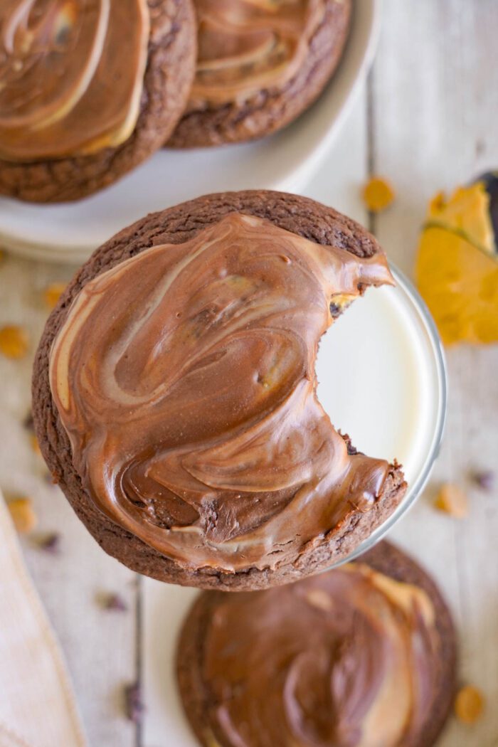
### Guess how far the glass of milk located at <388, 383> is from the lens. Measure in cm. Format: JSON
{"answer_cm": 27.4}

